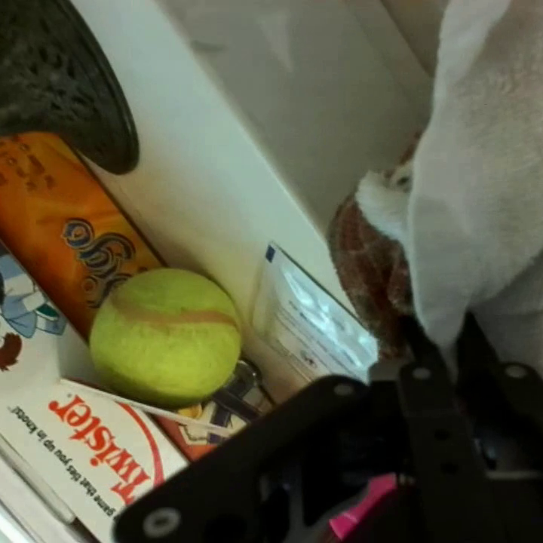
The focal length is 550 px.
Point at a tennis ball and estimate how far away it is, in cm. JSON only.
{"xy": [165, 335], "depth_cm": 21.7}
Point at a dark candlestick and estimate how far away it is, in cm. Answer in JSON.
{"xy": [52, 83], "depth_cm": 20.5}
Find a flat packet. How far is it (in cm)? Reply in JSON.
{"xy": [311, 320], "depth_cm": 20.3}
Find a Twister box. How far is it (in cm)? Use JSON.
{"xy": [81, 444], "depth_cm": 24.6}
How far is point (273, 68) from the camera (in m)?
0.170
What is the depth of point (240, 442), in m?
0.103
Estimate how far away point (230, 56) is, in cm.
16.4
